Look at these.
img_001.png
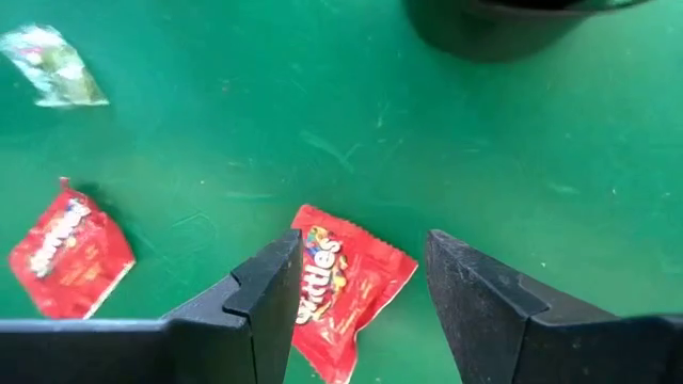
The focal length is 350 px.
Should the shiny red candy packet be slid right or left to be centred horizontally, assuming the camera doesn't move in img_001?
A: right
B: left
A
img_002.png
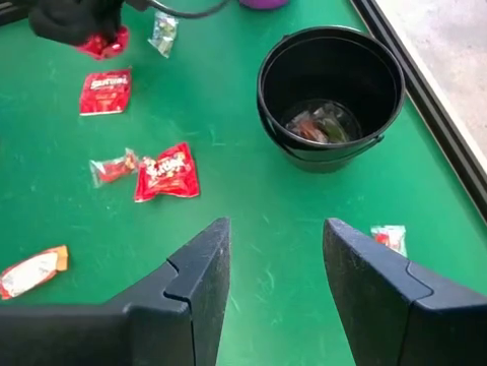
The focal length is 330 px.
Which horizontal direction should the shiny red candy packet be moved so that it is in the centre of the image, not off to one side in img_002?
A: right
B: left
A
